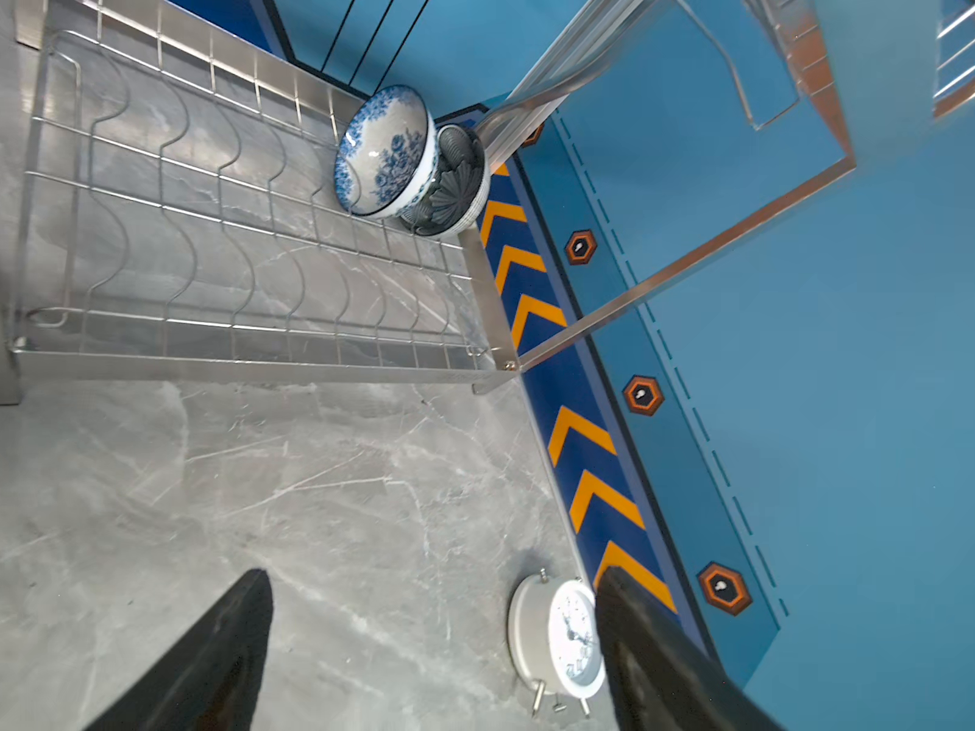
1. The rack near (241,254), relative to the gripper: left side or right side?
left
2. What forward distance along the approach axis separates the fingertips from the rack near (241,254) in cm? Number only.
28.3
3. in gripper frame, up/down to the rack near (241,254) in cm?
0.6 up
